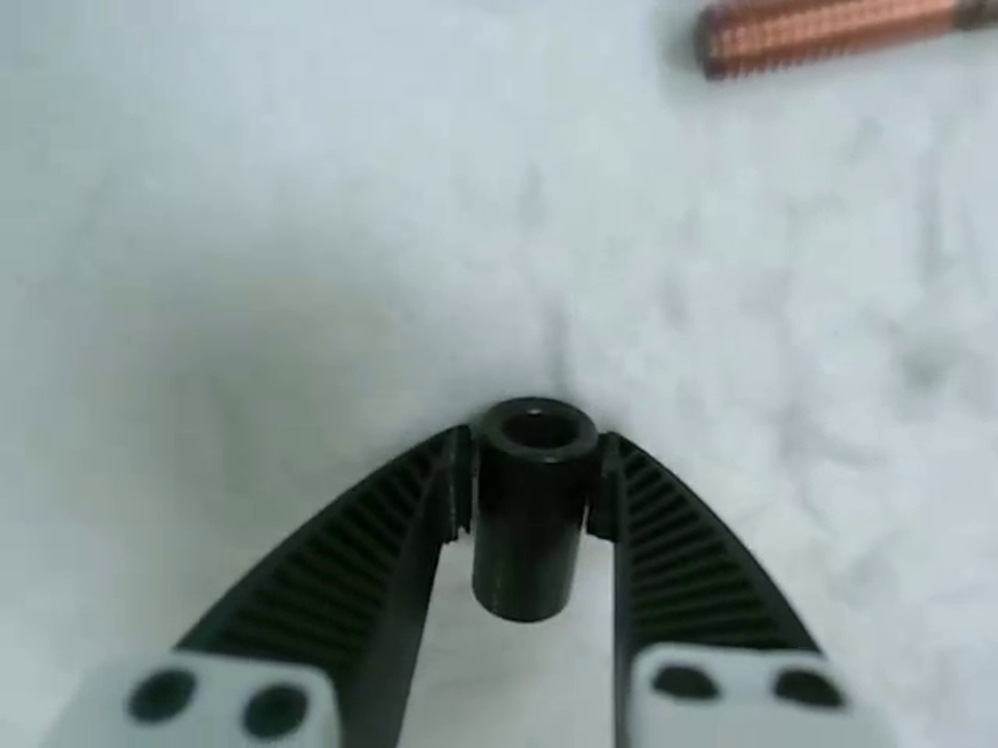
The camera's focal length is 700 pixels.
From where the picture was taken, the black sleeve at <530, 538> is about 12.2 cm away.
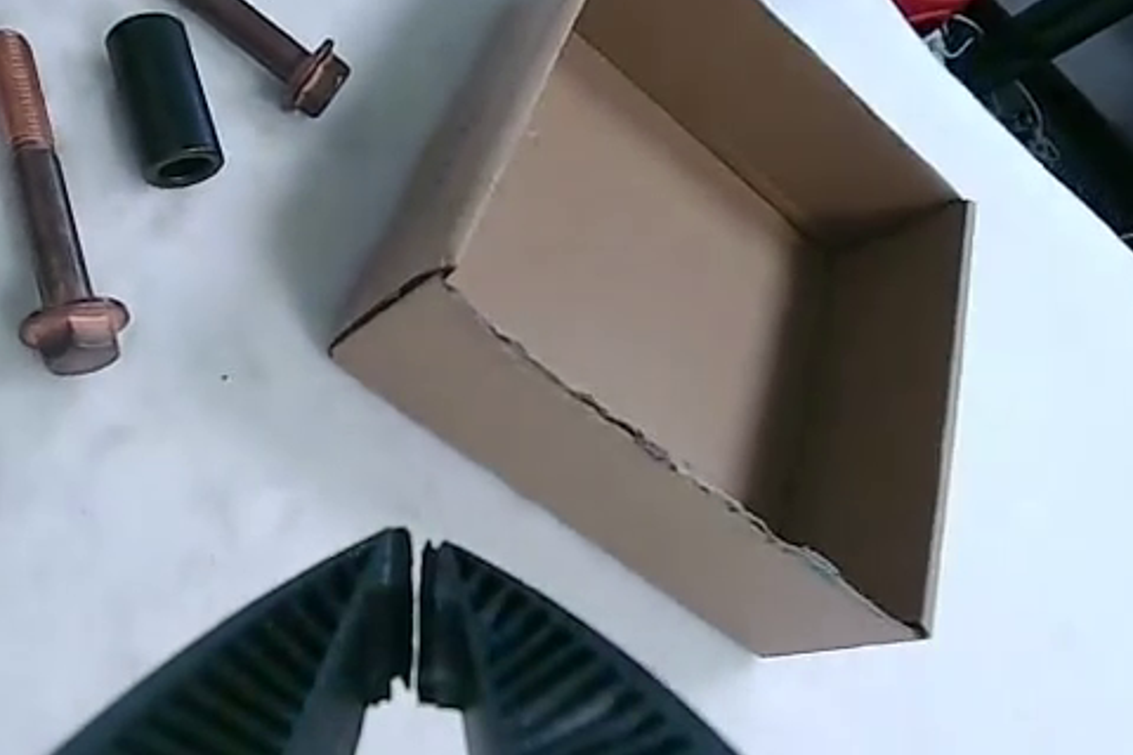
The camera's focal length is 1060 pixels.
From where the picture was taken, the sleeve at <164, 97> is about 22.0 cm away.
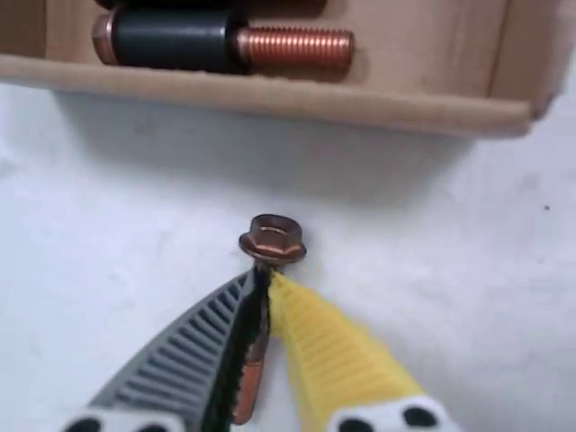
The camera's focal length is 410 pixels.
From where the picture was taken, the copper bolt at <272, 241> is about 11.5 cm away.
